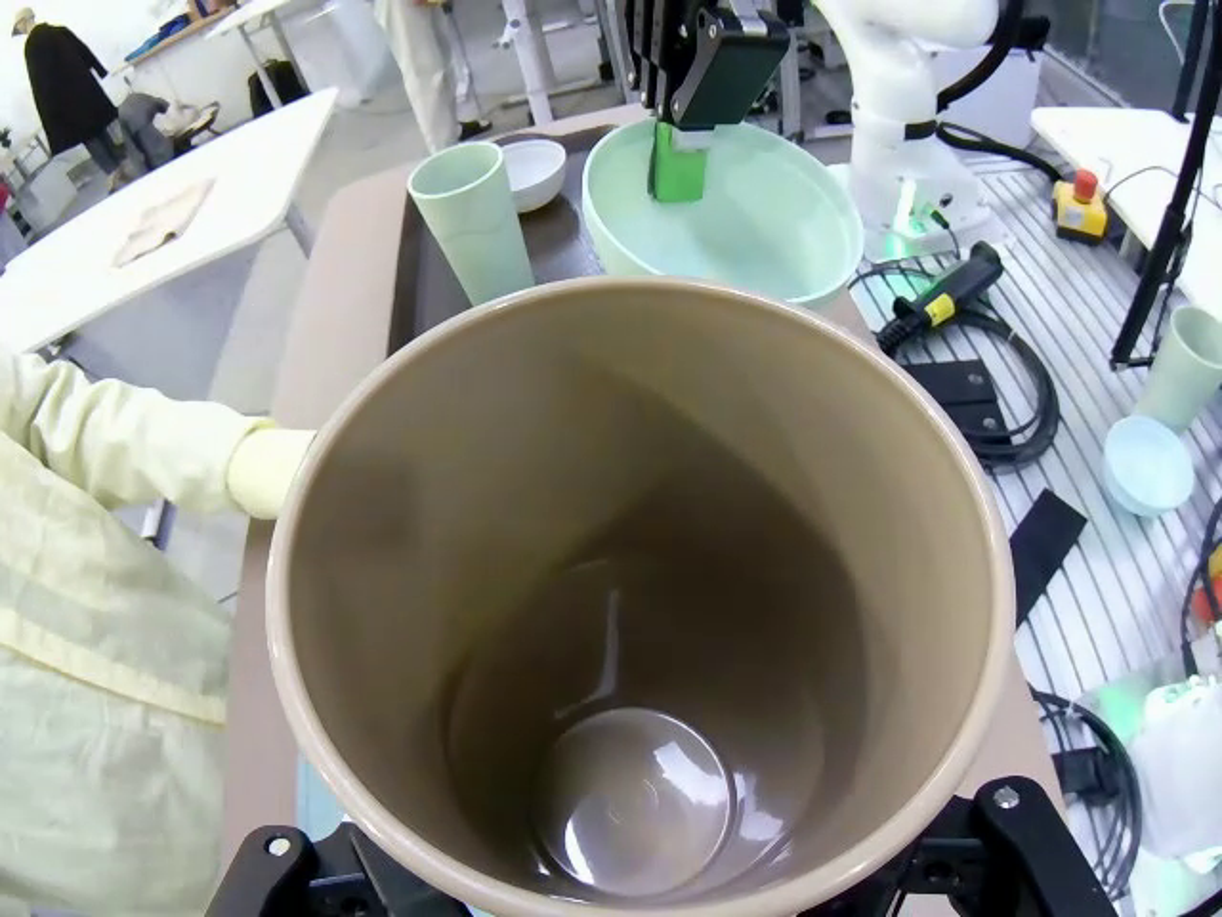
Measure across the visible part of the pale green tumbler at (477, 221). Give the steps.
Physical span ≈ 7.4 cm
Edge pixels: (434, 236), (514, 209)
Span in the image = √((514 − 434)² + (236 − 209)²) = 84 px
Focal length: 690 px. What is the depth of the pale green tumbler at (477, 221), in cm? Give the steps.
Depth = focal length × physical span ÷ span in the image = 690 × 7.4 ÷ 84 = 60.8 cm
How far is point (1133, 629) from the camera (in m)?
0.51
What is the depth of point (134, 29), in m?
3.36
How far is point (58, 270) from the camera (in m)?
1.17
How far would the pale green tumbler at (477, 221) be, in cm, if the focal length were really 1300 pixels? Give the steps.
Depth = focal length × physical span ÷ span in the image = 1300 × 7.4 ÷ 84 = 114.5 cm
